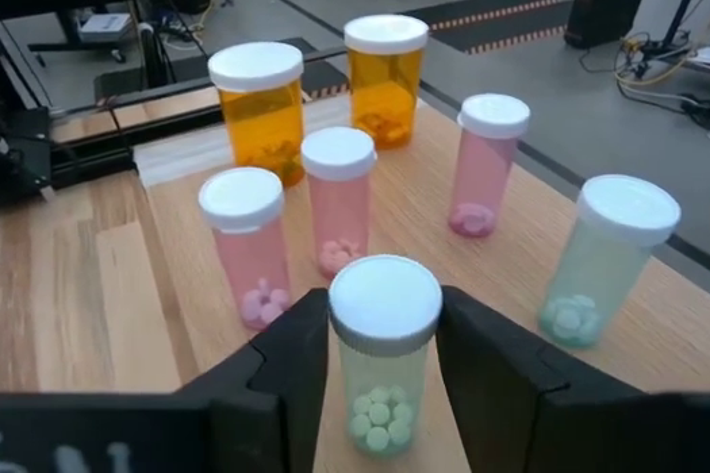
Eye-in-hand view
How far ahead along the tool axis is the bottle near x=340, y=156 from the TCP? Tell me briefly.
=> Roughly 5.8 centimetres ahead of the tips.
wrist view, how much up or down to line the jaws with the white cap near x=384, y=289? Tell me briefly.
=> 0.7 centimetres up in the tool frame.
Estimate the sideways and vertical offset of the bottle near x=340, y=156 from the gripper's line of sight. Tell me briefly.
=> About 1.1 centimetres left and 2.6 centimetres up.
